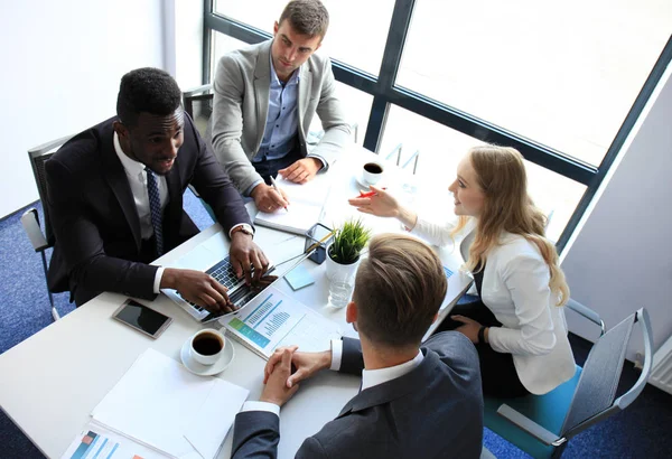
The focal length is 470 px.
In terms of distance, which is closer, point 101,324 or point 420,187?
point 101,324

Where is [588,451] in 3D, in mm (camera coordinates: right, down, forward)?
(1119, 985, 2082)

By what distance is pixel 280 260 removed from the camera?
158 cm

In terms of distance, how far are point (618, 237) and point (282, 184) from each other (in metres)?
1.60

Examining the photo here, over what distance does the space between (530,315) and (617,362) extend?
0.27 metres

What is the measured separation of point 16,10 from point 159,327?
1.94 metres

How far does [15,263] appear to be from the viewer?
8.09ft

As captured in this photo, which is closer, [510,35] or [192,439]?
[192,439]

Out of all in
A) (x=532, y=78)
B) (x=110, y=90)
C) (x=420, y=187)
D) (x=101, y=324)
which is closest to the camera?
(x=101, y=324)

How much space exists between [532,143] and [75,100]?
2.58 meters

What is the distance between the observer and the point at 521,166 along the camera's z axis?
1541 mm

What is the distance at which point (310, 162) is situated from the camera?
2031mm

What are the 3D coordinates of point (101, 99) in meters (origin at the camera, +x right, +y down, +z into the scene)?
(-1.45, -0.81, 2.90)

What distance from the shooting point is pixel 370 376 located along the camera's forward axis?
1036 millimetres

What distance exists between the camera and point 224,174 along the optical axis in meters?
1.86

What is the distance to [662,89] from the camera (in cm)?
191

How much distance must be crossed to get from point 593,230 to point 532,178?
483mm

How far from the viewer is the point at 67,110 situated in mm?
2711

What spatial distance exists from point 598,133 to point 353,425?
2065 millimetres

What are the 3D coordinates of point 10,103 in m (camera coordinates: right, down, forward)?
(-1.66, -0.64, 2.39)

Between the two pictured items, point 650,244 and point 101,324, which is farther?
point 650,244

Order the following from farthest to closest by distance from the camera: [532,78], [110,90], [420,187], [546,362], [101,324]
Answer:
[110,90] > [532,78] > [420,187] > [546,362] > [101,324]

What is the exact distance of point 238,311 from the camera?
137cm
